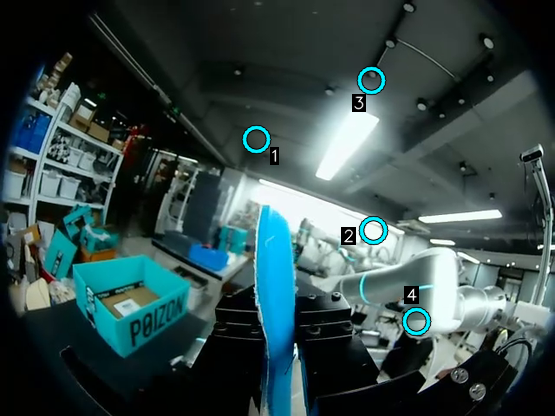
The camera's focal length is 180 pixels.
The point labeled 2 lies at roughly 5.79 meters from the camera.
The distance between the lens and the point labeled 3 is 1.67 meters.
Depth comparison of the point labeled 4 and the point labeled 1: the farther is the point labeled 1.
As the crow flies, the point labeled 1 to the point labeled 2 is 4.80 meters.
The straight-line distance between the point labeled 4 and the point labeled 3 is 2.54 meters.
